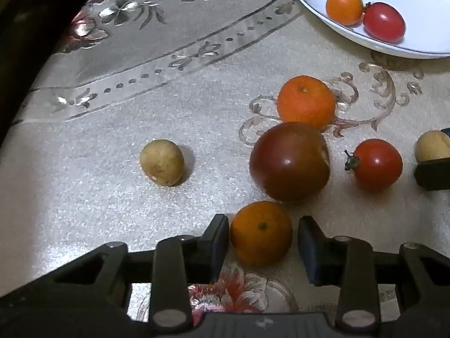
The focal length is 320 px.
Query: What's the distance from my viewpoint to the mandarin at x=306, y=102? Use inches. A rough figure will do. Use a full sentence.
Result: In camera coordinates, the mandarin at x=306, y=102 has a depth of 7 in.
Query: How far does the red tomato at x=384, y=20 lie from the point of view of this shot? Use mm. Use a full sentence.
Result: The red tomato at x=384, y=20 lies at roughly 215 mm from the camera.
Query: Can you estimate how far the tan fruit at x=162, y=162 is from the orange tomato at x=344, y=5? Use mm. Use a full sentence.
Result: Taking depth into account, the orange tomato at x=344, y=5 and the tan fruit at x=162, y=162 are 174 mm apart.
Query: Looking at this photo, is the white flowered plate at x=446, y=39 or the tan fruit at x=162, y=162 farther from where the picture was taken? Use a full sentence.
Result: Of the white flowered plate at x=446, y=39 and the tan fruit at x=162, y=162, the one farther from the camera is the white flowered plate.
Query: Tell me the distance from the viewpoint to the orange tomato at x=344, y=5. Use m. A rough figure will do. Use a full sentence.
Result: Along the camera's viewing axis, the orange tomato at x=344, y=5 is 0.22 m out.
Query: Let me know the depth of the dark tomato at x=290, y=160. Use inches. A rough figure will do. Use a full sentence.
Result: The depth of the dark tomato at x=290, y=160 is 6 in.
